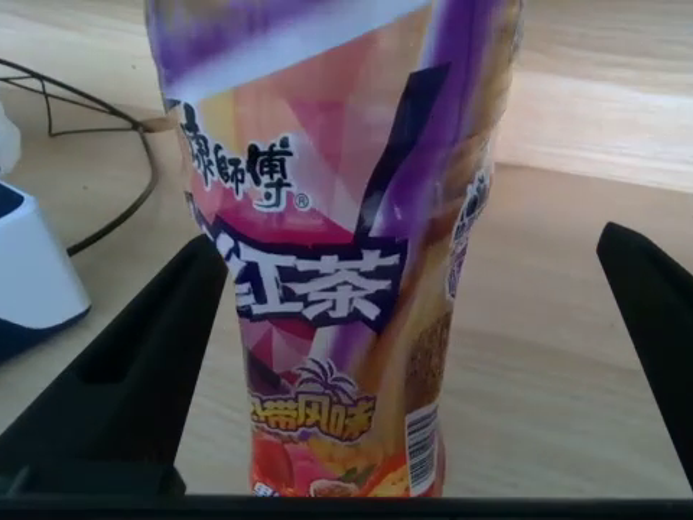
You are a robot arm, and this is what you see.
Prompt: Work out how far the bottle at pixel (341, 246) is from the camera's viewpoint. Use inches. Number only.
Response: 3.0

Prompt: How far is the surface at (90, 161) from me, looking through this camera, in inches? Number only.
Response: 17.4

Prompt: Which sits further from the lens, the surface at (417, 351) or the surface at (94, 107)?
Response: surface at (94, 107)

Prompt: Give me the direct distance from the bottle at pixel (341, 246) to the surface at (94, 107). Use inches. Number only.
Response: 21.5

